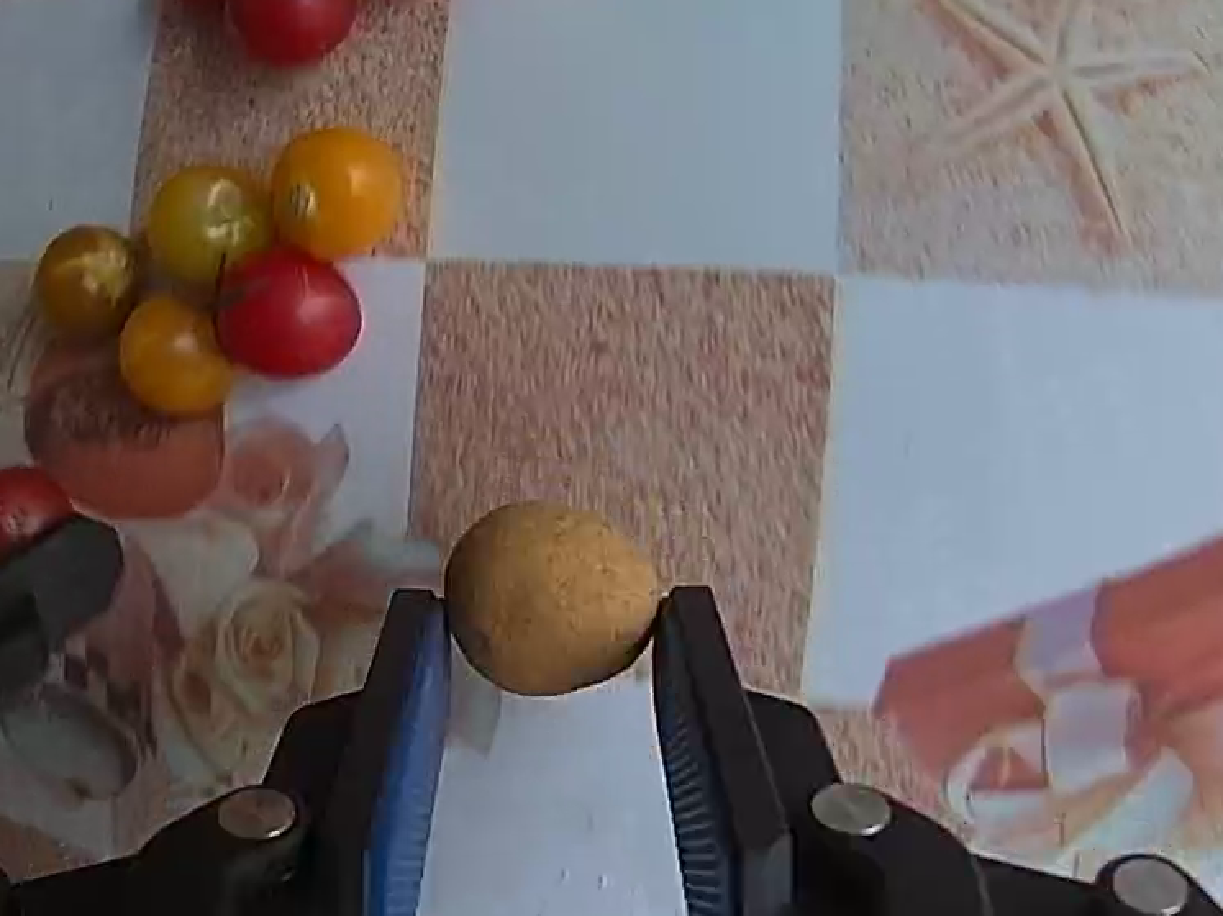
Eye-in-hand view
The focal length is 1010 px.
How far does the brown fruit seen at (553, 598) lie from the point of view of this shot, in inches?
roughly 4.4 in
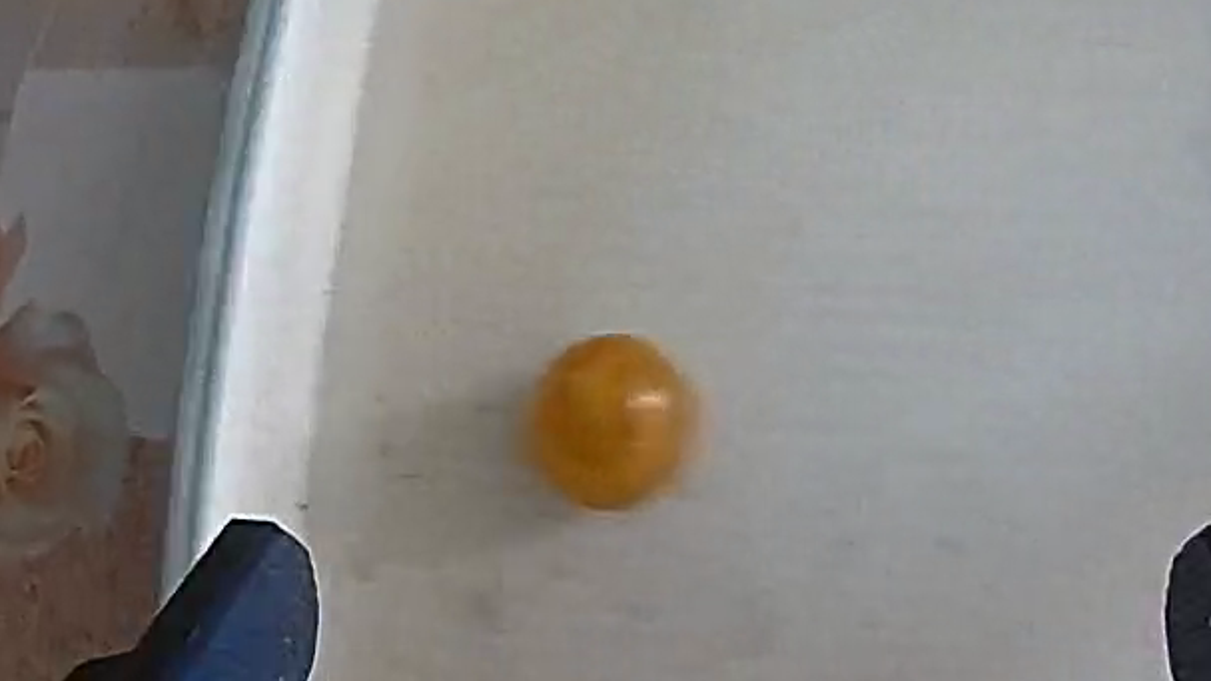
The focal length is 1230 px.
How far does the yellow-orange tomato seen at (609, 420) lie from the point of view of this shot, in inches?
roughly 6.0 in
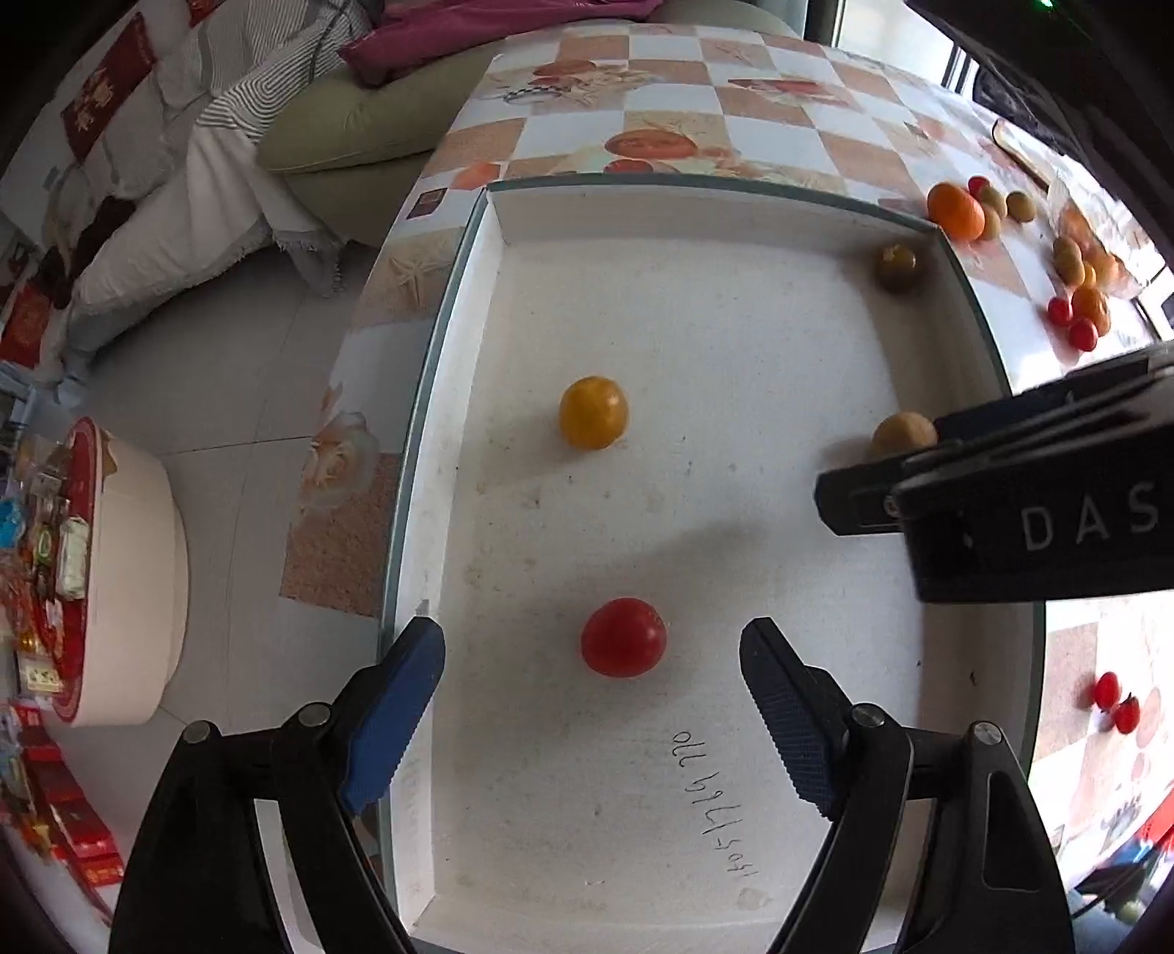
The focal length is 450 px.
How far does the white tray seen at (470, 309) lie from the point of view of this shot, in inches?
roughly 6.1 in
